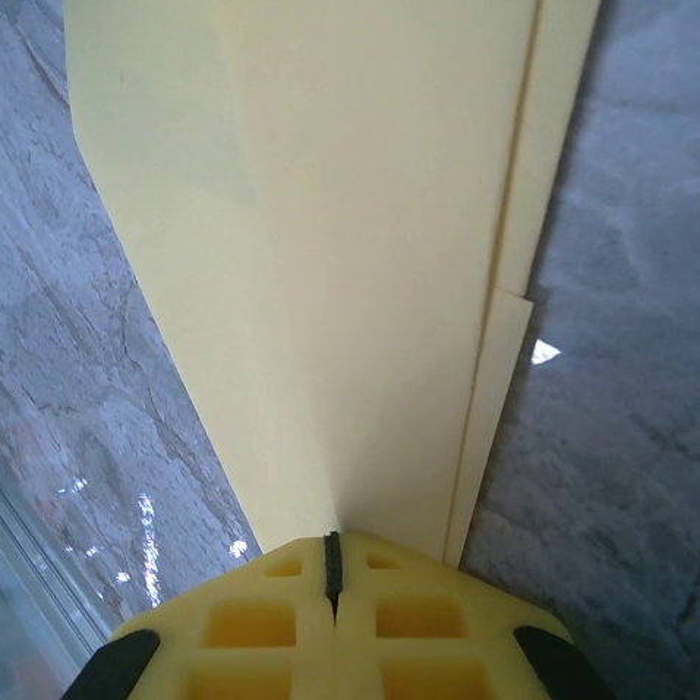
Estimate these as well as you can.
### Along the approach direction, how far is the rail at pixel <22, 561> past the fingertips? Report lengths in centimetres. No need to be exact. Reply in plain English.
Depth-wise, along the approach, the rail at pixel <22, 561> lies in front of the fingers by 16 cm.

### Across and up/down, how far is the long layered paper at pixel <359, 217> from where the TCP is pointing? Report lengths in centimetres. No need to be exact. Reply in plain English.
Before approaching the long layered paper at pixel <359, 217>, the arm must first move 0 cm right and 6 cm up.

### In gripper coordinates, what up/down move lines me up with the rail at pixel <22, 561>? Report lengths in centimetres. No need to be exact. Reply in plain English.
The TCP, moving up or down in the gripper frame to center on the rail at pixel <22, 561>, needs to go 16 cm down.

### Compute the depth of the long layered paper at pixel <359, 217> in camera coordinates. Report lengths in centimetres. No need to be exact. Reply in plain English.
The long layered paper at pixel <359, 217> sits 7 cm from the camera.

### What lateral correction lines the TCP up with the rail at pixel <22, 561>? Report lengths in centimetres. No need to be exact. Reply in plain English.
Relative to the jaws, the side-to-side position of the rail at pixel <22, 561> is 16 cm left.

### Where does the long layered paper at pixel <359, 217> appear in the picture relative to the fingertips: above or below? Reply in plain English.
In the picture, the long layered paper at pixel <359, 217> is above the fingertips.

